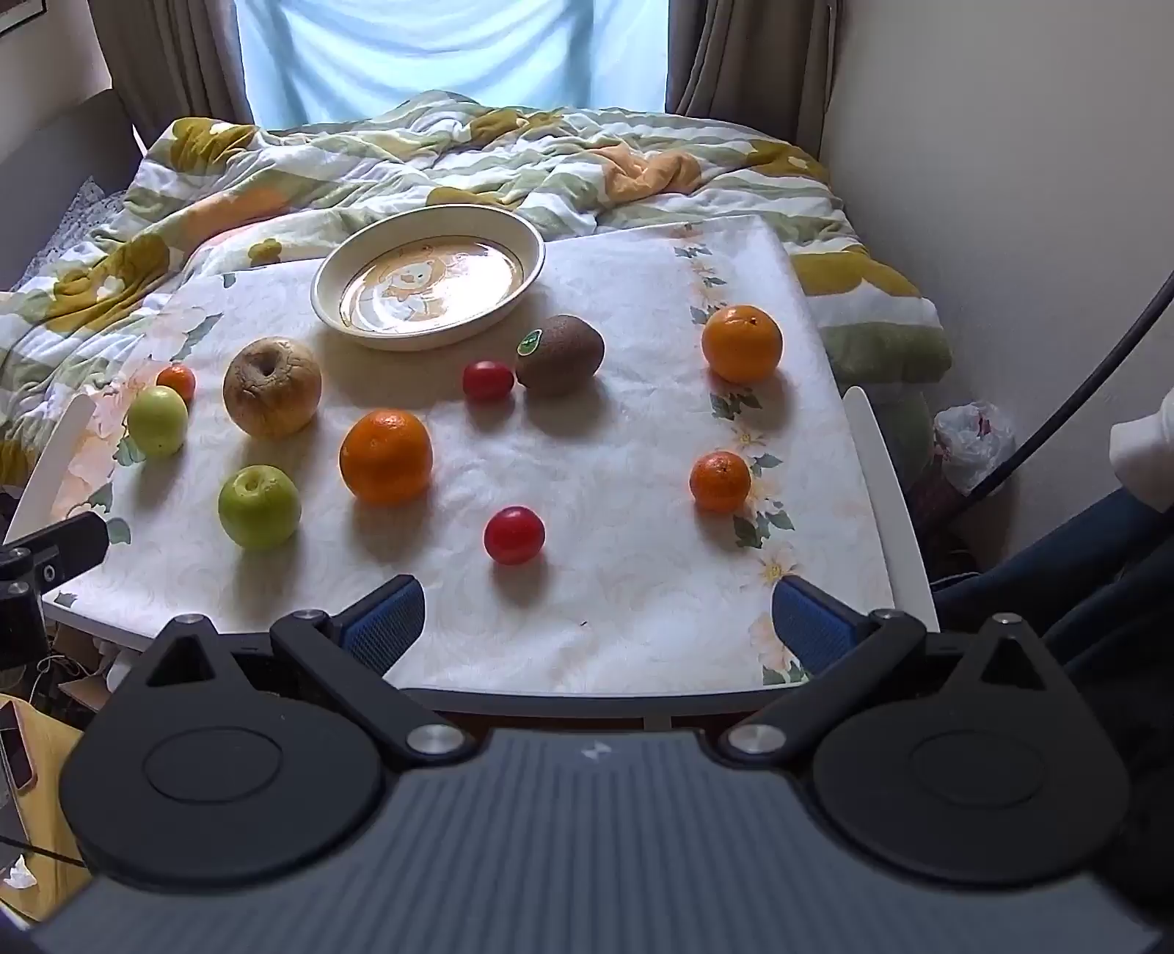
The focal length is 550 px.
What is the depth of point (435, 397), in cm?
36.3
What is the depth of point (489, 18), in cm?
115.8
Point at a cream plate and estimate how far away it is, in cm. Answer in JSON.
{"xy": [430, 276], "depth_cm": 44.2}
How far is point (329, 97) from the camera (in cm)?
127.3
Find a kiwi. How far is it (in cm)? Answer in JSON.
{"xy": [560, 356], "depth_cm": 34.3}
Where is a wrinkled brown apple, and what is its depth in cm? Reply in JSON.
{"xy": [275, 376], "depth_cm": 30.4}
